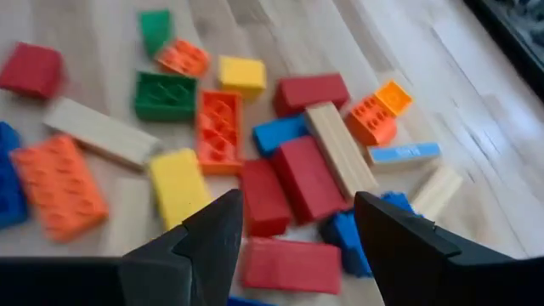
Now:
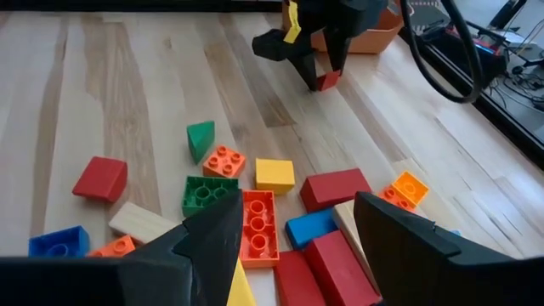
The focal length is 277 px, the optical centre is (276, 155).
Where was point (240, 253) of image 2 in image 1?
[198, 156]
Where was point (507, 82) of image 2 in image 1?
[512, 12]
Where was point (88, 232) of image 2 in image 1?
[17, 129]
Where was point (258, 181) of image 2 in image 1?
[223, 82]
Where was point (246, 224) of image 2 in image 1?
[207, 128]
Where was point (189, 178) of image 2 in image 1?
[141, 74]
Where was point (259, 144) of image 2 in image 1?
[227, 42]
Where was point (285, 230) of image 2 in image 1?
[252, 137]
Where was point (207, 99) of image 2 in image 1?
out of view
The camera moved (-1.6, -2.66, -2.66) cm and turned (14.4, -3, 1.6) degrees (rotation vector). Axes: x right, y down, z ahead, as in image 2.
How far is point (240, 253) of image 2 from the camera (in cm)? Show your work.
Match in image 1: (198, 156)
Lens distortion: small
Without the rotation = (198, 156) rotated by (-14.4, 3, -1.6) degrees = (212, 229)
Disparity in x = 212 - 240 = -28 px
Pixels from centre = 212 - 276 = -64 px
Depth = (focal length * move right - pixels from centre * move ahead) / disparity = (277 * (-1.6) - (-64) * (-2.66)) / (-28) = (-443.2 - 170.24) / (-28) = -613.44 / (-28) = 21.9 cm
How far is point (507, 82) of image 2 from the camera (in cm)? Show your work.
Match in image 1: (512, 12)
Lens distortion: small
Without the rotation = (512, 12) rotated by (-14.4, 3, -1.6) degrees = (511, 81)
Disparity in x = 511 - 507 = 4 px, too small to triangulate
Estimated depth ≈ 233.7 cm
